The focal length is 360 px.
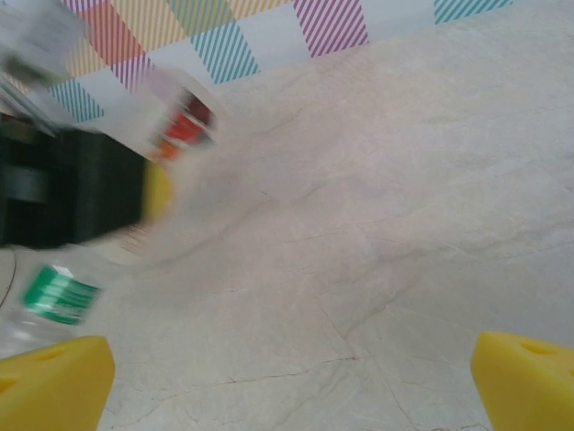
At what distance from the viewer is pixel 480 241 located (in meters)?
0.272

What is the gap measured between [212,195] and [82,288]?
0.218m

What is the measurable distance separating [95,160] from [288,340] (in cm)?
19.0

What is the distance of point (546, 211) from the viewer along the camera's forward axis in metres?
0.267

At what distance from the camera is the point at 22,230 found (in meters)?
0.166

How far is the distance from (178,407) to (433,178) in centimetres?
28.9

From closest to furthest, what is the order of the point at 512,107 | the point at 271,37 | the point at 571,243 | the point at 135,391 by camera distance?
the point at 571,243, the point at 135,391, the point at 512,107, the point at 271,37

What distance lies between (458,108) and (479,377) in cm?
33.3

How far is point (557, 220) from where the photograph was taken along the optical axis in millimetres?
260

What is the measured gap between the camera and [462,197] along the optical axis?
30.0 cm

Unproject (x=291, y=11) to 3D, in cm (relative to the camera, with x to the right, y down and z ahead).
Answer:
(0.6, -28.2, 49.7)

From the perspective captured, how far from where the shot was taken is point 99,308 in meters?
0.385

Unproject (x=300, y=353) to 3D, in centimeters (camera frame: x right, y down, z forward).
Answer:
(1.1, 10.5, 27.4)

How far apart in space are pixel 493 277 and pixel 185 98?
0.244 metres

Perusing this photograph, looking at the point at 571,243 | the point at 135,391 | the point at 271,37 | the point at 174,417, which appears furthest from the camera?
the point at 271,37

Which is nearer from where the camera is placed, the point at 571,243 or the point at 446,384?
the point at 446,384

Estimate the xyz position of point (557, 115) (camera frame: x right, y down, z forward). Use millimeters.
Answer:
(236, -87, 313)

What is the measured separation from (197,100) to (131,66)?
0.469 m

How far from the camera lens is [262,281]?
1.072 feet

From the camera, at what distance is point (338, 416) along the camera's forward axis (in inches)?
9.38

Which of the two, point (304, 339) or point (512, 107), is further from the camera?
point (512, 107)

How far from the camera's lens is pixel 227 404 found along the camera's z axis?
0.271 metres

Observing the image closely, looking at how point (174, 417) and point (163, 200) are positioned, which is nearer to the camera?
point (163, 200)
